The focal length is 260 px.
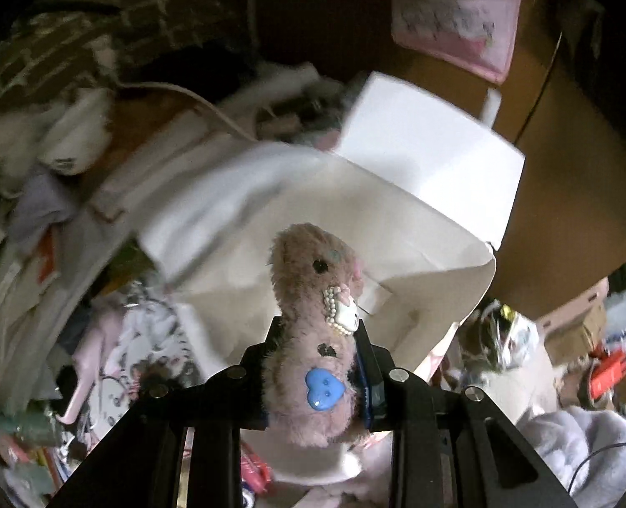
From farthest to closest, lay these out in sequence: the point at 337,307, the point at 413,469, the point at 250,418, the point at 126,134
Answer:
1. the point at 126,134
2. the point at 337,307
3. the point at 250,418
4. the point at 413,469

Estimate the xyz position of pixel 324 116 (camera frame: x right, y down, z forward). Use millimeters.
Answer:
(18, -220, 370)

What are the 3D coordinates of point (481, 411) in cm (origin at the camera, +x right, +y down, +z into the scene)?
(5.1, 4.7, 5.3)

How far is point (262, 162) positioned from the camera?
184mm

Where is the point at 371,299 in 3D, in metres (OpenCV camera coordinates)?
(0.065, 0.050, 0.277)

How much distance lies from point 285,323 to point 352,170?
0.433 ft

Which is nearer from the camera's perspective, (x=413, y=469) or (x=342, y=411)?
(x=413, y=469)

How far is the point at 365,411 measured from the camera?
0.069 m

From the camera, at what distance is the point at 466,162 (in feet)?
0.466

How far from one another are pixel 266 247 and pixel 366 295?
133 millimetres

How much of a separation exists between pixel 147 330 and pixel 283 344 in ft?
0.841

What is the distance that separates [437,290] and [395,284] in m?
0.053

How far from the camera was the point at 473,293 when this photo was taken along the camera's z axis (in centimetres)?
14.7

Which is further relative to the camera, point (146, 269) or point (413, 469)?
point (146, 269)

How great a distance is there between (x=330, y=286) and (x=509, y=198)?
14.3 centimetres

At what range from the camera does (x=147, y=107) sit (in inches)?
8.93

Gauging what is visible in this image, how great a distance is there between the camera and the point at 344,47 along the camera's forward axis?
35.8 centimetres

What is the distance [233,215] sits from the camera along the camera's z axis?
15.9 cm

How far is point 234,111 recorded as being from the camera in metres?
0.311

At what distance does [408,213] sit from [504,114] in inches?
12.13

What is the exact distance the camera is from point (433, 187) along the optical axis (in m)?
0.159

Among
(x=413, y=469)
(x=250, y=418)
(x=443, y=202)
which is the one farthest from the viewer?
(x=443, y=202)
